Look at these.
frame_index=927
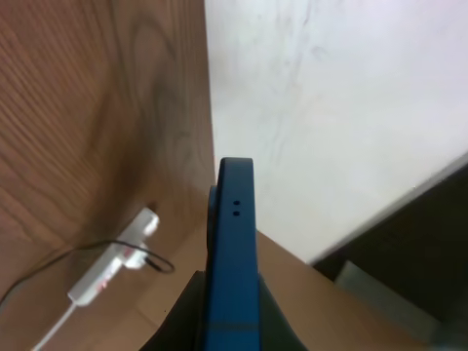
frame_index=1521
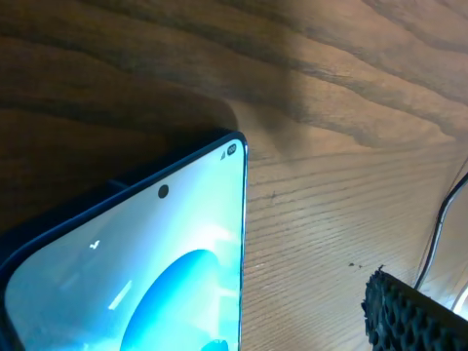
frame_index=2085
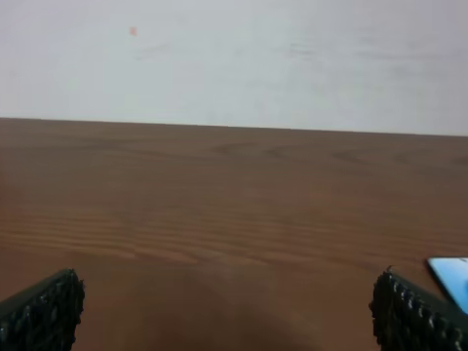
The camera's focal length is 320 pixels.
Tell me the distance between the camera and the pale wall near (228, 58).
About 0.560 m

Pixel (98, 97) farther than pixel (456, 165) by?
About 0.103 m

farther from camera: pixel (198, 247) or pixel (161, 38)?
Pixel (161, 38)

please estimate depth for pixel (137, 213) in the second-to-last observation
About 0.081 m

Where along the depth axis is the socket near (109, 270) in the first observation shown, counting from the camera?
About 0.588 m

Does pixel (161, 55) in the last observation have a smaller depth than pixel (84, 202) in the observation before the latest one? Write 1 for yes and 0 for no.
0

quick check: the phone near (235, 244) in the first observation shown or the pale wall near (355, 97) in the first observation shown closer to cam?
The phone

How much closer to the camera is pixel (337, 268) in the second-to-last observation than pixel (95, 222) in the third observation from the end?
0.310 m

